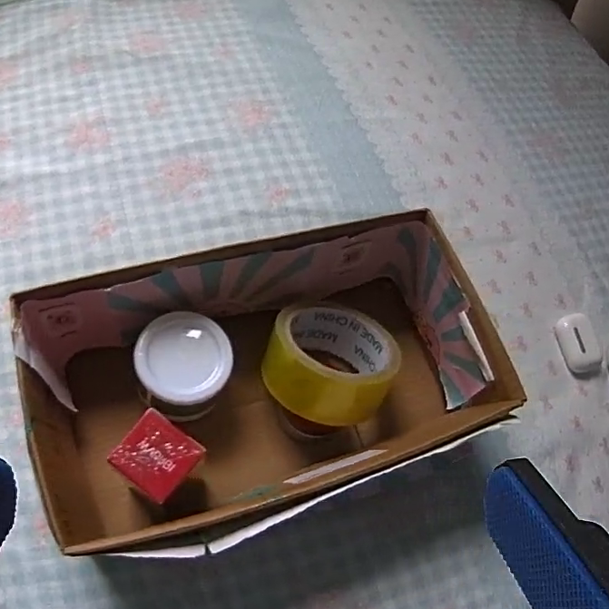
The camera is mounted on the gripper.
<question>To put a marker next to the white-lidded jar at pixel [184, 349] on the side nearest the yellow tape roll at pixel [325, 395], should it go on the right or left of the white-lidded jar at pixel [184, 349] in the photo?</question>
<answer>Right</answer>
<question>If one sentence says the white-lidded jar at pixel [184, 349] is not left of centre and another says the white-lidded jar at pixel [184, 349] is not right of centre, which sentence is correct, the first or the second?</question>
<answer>The second</answer>
